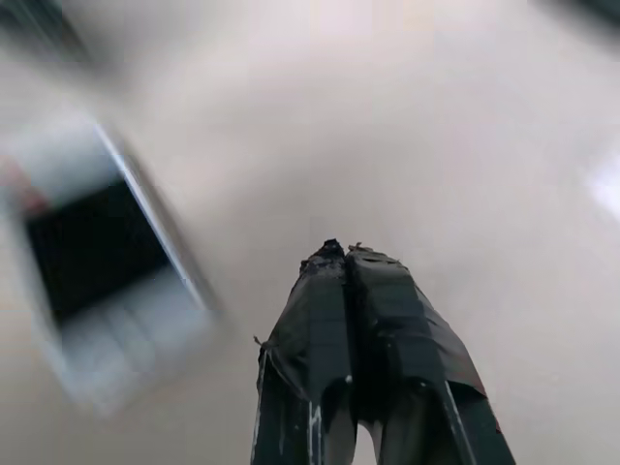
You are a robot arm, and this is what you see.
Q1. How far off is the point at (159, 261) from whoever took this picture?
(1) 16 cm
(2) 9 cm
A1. 1

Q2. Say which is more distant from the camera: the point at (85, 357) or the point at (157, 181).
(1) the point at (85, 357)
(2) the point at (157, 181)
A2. 2

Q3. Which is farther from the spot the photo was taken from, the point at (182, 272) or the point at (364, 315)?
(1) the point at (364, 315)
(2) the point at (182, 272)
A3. 2

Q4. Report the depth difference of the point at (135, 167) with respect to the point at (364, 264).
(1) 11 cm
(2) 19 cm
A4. 1

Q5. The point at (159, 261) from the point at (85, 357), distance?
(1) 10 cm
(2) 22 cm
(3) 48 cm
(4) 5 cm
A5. 4

